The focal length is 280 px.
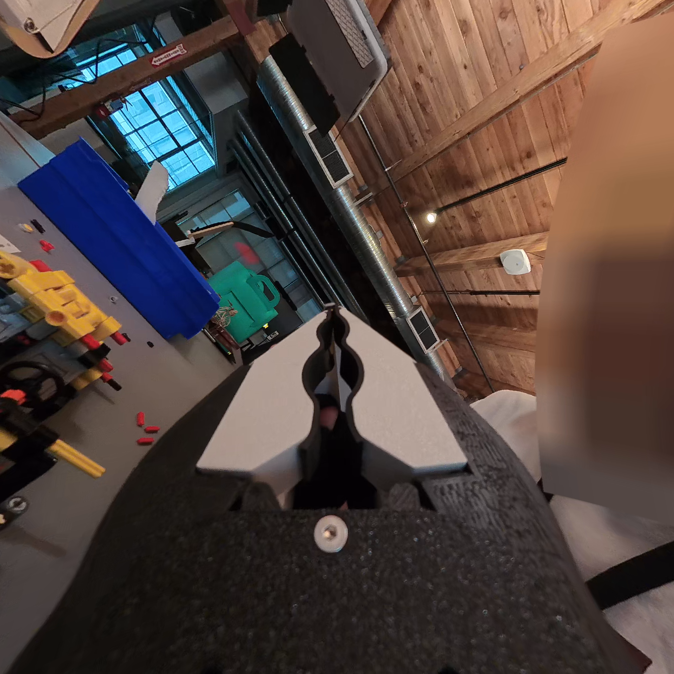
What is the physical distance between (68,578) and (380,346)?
0.549 feet

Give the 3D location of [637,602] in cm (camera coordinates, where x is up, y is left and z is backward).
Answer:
(-16.9, -19.1, -18.0)

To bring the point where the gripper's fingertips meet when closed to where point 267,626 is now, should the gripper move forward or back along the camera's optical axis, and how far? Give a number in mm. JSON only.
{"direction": "back", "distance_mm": 113}

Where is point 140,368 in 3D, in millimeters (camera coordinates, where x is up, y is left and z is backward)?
(-35, 222, -321)

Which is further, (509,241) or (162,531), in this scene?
(509,241)

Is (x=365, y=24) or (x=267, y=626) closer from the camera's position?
(x=267, y=626)

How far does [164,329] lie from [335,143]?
3.790 meters

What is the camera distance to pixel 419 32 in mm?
2477

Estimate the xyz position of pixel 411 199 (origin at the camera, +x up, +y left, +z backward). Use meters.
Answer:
(1.858, -1.011, -3.833)

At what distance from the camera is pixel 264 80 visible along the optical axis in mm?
3310

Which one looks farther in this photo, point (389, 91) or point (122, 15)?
point (389, 91)

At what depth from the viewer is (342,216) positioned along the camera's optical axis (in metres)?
3.840

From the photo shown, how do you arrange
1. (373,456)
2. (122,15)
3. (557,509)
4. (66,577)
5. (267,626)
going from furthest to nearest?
(122,15) > (557,509) > (66,577) > (373,456) > (267,626)

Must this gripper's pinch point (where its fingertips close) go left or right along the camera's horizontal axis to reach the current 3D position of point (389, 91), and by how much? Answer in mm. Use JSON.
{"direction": "right", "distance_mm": 571}

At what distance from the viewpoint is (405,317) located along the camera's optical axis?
429.6 centimetres

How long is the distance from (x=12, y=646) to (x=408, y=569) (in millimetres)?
147

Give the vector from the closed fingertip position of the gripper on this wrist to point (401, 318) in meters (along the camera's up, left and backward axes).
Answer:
(0.269, -1.016, -4.285)

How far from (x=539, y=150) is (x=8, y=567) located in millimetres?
3293

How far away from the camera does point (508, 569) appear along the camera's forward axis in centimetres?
4.6

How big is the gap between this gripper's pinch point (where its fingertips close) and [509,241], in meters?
3.566

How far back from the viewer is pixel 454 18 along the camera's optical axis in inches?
87.33

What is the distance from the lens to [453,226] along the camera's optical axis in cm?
357.7

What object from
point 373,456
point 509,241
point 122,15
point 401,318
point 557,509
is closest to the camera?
point 373,456

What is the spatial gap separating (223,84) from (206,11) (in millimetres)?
842

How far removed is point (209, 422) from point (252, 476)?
2.1cm

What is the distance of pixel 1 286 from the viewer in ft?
0.436

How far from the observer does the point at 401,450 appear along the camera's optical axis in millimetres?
68
